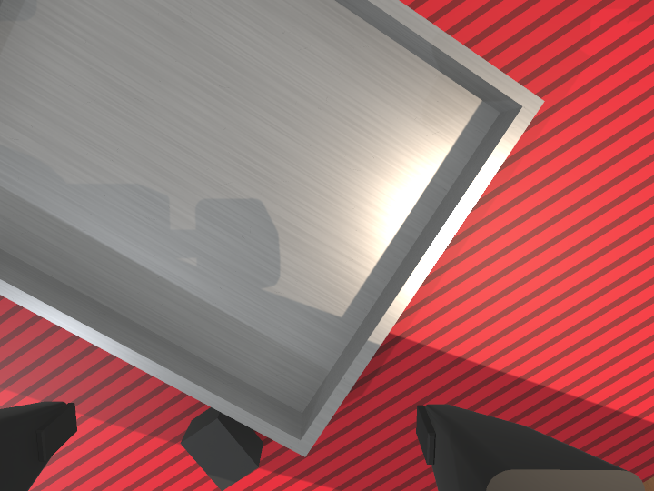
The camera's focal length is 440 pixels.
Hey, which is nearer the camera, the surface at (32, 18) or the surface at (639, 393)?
surface at (32, 18)
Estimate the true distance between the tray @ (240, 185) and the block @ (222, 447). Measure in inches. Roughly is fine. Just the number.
6
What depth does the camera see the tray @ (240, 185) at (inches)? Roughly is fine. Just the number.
10
